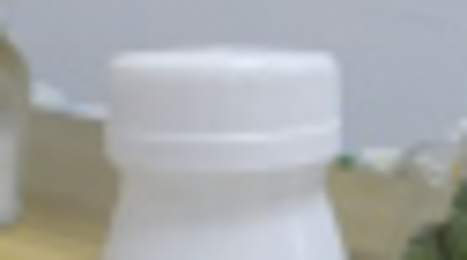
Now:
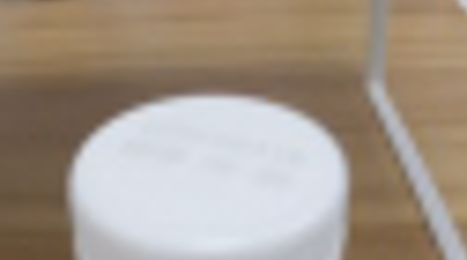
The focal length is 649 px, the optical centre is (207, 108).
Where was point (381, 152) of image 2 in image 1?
out of view
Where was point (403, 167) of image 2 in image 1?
out of view
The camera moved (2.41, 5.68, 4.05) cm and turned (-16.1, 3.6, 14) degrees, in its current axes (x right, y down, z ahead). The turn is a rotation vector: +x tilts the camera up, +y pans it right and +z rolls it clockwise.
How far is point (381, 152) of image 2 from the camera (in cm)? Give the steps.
Match in image 1: out of view, so can't triangulate
Estimated depth ≈ 35.7 cm
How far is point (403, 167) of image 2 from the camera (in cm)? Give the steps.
Match in image 1: out of view, so can't triangulate
Estimated depth ≈ 34.1 cm
